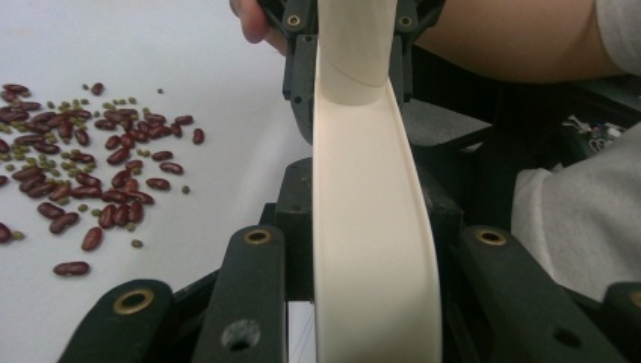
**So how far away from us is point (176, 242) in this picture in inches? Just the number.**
8.0

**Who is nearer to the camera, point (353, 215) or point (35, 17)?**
point (353, 215)

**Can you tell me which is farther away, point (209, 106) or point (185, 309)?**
point (209, 106)

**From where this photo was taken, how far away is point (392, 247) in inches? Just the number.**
2.7

